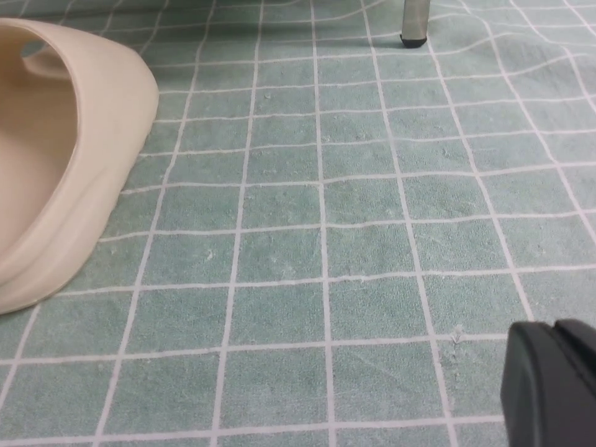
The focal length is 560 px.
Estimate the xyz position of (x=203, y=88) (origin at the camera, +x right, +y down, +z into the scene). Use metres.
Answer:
(-0.075, -0.107, 0.450)

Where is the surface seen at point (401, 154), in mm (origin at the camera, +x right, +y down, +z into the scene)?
(68, -45, 367)

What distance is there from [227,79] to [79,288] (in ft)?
0.735

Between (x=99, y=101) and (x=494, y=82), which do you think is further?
(x=494, y=82)

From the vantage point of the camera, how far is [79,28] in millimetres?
553

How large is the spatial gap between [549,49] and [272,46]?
0.230 m

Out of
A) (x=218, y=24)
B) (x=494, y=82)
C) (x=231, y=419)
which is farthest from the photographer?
(x=218, y=24)

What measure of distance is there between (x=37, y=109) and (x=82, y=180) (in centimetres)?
10.4

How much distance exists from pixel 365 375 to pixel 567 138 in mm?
222

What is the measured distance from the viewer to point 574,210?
1.036 feet

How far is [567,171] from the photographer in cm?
34.1

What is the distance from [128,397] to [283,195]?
148 millimetres

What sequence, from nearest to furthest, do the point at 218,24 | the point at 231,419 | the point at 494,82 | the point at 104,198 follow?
the point at 231,419 < the point at 104,198 < the point at 494,82 < the point at 218,24

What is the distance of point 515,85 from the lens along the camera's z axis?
1.371 ft

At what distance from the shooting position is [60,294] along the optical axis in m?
0.303

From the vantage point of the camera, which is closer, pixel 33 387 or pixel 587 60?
pixel 33 387

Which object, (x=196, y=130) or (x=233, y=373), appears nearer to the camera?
(x=233, y=373)

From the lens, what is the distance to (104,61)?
0.368 m

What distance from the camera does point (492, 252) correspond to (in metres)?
0.297

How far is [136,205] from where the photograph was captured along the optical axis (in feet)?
1.156

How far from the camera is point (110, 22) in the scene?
560 millimetres

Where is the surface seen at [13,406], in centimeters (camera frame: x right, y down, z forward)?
(-12.8, 8.2, 25.6)

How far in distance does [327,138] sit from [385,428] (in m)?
0.212
